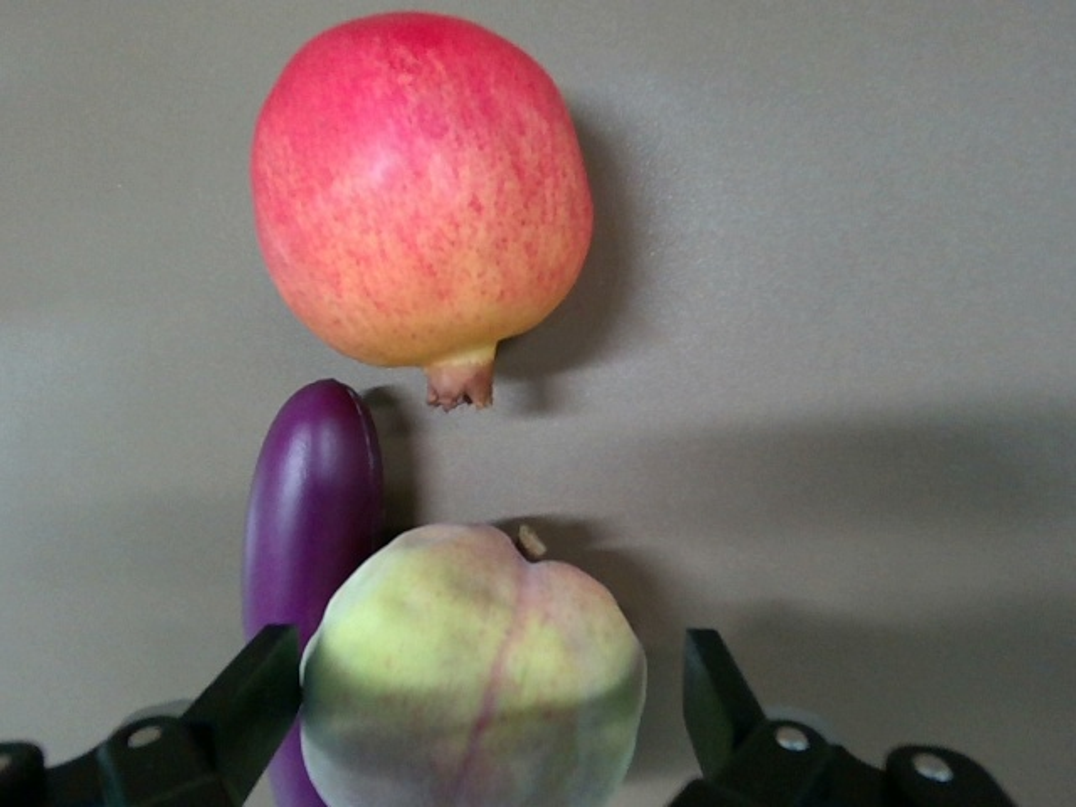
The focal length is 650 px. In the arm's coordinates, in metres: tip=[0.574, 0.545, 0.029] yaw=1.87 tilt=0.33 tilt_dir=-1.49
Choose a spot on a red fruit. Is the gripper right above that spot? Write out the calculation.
Red fruit: pixel (421, 187)
Going straight down, the gripper lands at: (499, 642)
Gap right in the picture ≈ 0.002 m
Gap up in the picture ≈ 0.102 m
Picture right, in the arm's axes = (cos(yaw), sin(yaw)) = (cos(1.87), sin(1.87)) = (-0.295, 0.956)
Picture up, in the arm's axes = (-sin(yaw), cos(yaw)) = (-0.956, -0.295)
Move = gap right × picture right + gap up × picture up = 0.002 × (-0.295, 0.956) + 0.102 × (-0.956, -0.295) = (-0.098, -0.028) m
New position = tip + move = (0.574, 0.545) + (-0.098, -0.028) = (0.476, 0.517) m
Length of the move = √((-0.098)² + (-0.028)²) = 0.102 m
Lined up (within 0.02 m)? 0.102 ≥ 0.02, so no
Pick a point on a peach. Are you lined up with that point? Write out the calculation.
Peach: pixel (471, 673)
Going straight down, the gripper lands at: (499, 642)
Gap right in the picture ≈ 0.008 m, after correcting for the viewing angle (in raw pixels, the point is left of the landing spot)
Gap up in the picture ≈ 0.008 m, after correcting for the viewing angle (in raw pixels, the point is below the landing spot)
Picture right, in the arm's axes = (cos(yaw), sin(yaw)) = (cos(1.87), sin(1.87)) = (-0.295, 0.956)
Picture up, in the arm's axes = (-sin(yaw), cos(yaw)) = (-0.956, -0.295)
Move = gap right × picture right + gap up × picture up = 0.008 × (-0.295, 0.956) + 0.008 × (-0.956, -0.295) = (-0.010, 0.005) m
New position = tip + move = (0.574, 0.545) + (-0.010, 0.005) = (0.564, 0.550) m
Length of the move = √((-0.010)² + 0.005²) = 0.011 m
Lined up (within 0.02 m)? 0.011 < 0.02, so yes
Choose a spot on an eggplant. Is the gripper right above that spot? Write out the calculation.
Eggplant: pixel (311, 503)
Going straight down, the gripper lands at: (499, 642)
Gap right in the picture ≈ -0.048 m
Gap up in the picture ≈ 0.035 m
Picture right, in the arm's axes = (cos(yaw), sin(yaw)) = (cos(1.87), sin(1.87)) = (-0.295, 0.956)
Picture up, in the arm's axes = (-sin(yaw), cos(yaw)) = (-0.956, -0.295)
Move = gap right × picture right + gap up × picture up = -0.048 × (-0.295, 0.956) + 0.035 × (-0.956, -0.295) = (-0.019, -0.056) m
New position = tip + move = (0.574, 0.545) + (-0.019, -0.056) = (0.555, 0.489) m
Length of the move = √((-0.019)² + (-0.056)²) = 0.059 m
Lined up (within 0.02 m)? 0.059 ≥ 0.02, so no
